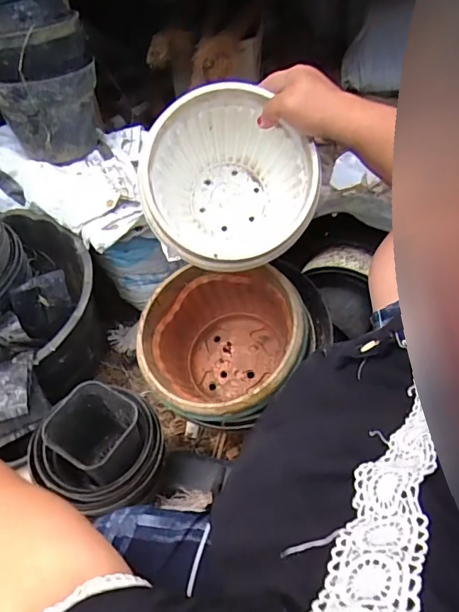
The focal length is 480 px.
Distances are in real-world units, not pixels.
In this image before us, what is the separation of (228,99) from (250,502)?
0.445m

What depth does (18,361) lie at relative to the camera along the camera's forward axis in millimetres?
686

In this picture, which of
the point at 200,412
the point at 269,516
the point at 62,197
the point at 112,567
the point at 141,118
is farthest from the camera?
the point at 141,118

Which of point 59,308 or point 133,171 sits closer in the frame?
point 59,308

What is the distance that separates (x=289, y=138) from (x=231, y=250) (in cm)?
16.9

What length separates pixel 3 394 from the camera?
652 millimetres

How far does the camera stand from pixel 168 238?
1.791ft

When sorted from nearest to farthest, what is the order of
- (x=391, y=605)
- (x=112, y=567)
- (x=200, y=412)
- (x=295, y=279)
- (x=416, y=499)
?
(x=391, y=605) < (x=416, y=499) < (x=112, y=567) < (x=200, y=412) < (x=295, y=279)

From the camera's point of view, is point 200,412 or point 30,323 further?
point 30,323

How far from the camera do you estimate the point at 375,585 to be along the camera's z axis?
15.7 centimetres

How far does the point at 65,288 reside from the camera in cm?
71.3

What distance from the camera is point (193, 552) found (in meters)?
0.393

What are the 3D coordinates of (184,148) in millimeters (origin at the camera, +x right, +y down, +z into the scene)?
(-57, -199, 608)

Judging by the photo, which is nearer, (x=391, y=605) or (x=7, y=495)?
(x=391, y=605)

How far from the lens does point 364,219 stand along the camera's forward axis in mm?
758

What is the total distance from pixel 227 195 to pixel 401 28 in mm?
939

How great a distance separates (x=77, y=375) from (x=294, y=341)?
1.485ft

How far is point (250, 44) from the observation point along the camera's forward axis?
108.4cm

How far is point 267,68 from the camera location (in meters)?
1.467

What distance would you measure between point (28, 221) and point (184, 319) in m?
0.340

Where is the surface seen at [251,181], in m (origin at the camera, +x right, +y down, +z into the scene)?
(0.031, -0.175, 0.677)

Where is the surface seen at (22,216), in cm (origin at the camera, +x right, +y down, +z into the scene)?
(-36.4, -15.8, 84.5)

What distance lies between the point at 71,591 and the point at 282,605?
18.5 centimetres
